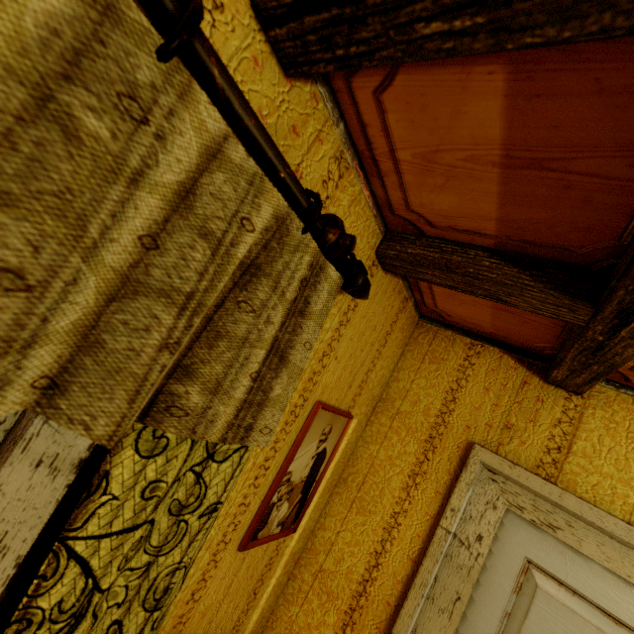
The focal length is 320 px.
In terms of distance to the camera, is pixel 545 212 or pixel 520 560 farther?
pixel 520 560

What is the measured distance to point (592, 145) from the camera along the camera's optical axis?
62cm

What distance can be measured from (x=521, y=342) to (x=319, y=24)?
5.36 feet

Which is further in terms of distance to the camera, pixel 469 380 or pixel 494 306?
pixel 469 380

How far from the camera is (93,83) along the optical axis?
34cm

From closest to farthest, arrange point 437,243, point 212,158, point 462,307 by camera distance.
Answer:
point 212,158 < point 437,243 < point 462,307

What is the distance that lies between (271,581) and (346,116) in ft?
6.73

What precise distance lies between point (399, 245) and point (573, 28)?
0.85 meters

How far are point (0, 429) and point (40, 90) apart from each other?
57 cm

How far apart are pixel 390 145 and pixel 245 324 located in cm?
65

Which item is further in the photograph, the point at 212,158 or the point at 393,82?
the point at 393,82

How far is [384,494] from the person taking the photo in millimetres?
1729

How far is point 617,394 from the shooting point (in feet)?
4.85

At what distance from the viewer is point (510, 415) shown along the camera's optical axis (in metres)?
1.62

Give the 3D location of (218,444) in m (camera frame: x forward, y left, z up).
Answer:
(0.77, 0.24, -0.31)

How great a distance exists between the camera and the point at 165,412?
577mm

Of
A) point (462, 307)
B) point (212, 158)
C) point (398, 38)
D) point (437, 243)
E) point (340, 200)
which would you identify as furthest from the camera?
point (462, 307)

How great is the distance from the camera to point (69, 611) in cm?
59

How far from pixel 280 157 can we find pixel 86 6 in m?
0.32

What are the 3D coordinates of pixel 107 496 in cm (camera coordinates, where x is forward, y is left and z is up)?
(59, 39, -33)

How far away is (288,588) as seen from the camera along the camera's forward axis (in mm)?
1752

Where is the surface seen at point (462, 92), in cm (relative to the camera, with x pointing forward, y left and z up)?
(66, -30, 46)

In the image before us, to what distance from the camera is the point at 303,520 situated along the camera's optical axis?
5.44 ft
